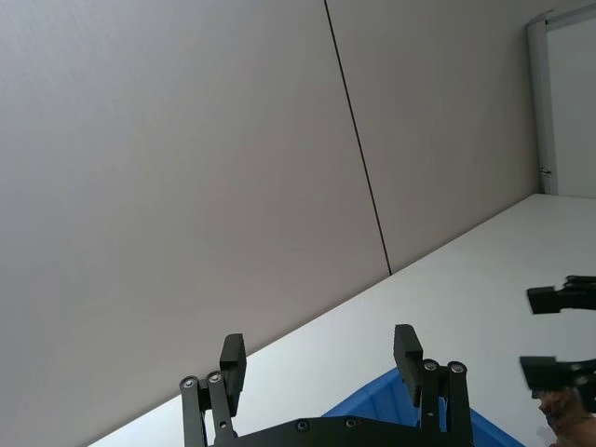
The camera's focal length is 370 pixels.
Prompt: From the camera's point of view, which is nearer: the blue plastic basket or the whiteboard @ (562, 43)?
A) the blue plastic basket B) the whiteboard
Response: A)

